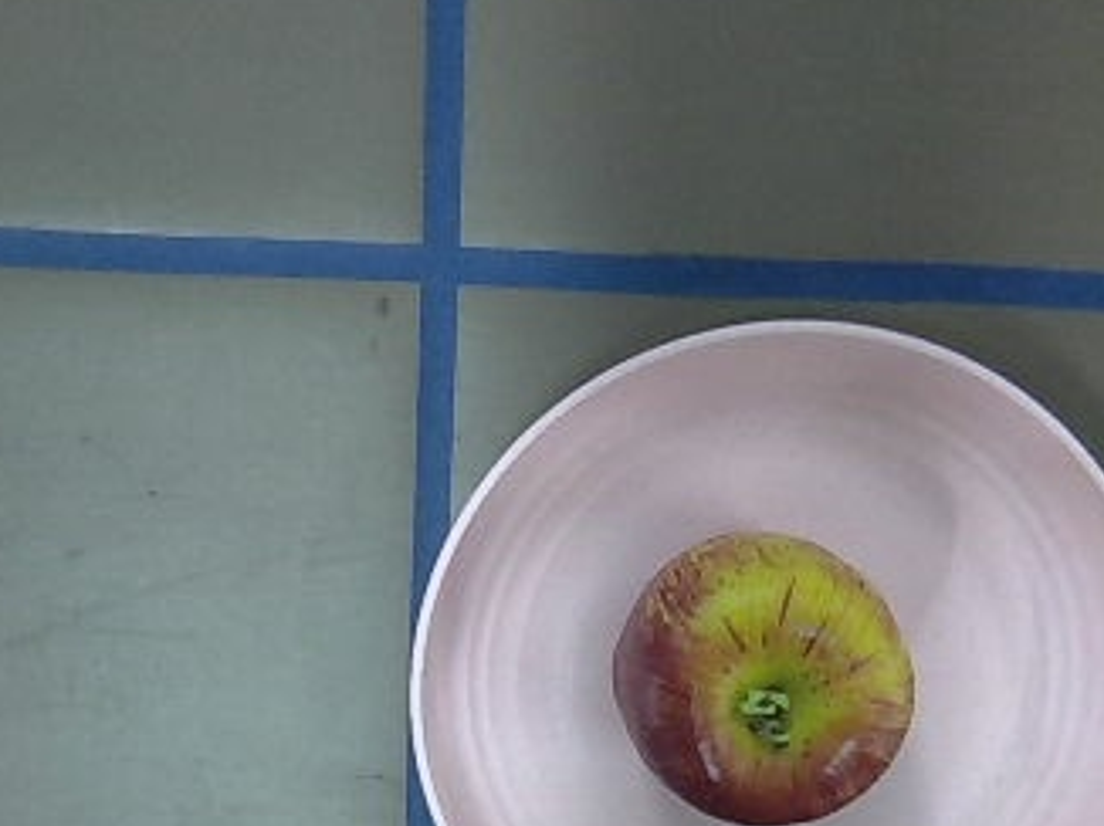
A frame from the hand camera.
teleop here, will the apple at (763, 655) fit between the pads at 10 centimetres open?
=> yes
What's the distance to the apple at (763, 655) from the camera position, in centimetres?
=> 36.4 centimetres
